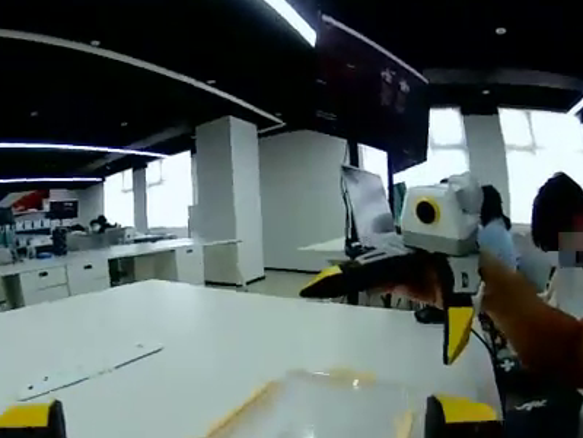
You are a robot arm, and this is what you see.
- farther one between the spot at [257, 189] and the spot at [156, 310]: spot at [257, 189]
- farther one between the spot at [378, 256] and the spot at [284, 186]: spot at [284, 186]
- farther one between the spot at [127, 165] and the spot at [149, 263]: spot at [127, 165]
